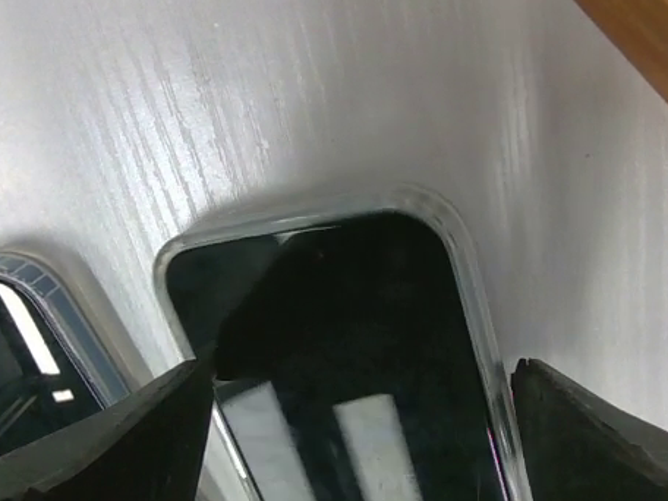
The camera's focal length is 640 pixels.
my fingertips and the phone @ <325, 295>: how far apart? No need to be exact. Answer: about 2 centimeters
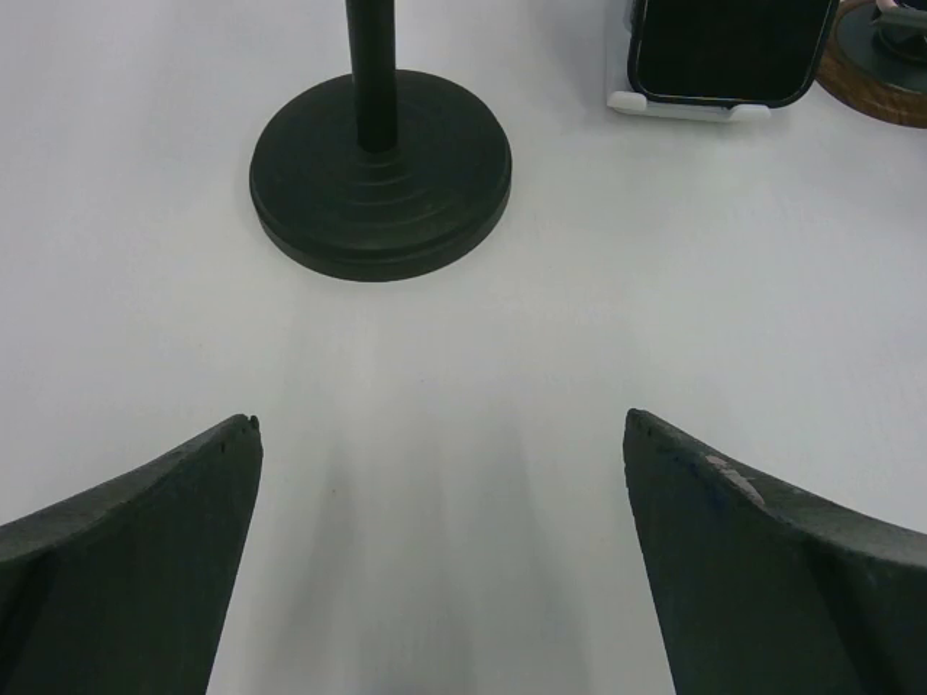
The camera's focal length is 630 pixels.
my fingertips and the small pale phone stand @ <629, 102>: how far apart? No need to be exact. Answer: about 19 centimeters
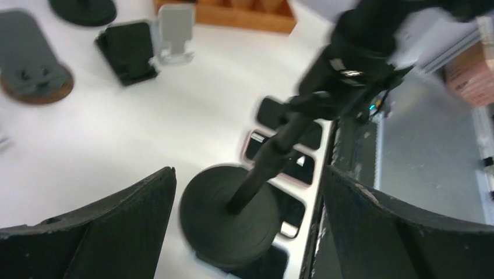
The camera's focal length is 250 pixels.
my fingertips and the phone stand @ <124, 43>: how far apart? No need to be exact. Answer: about 36 centimeters
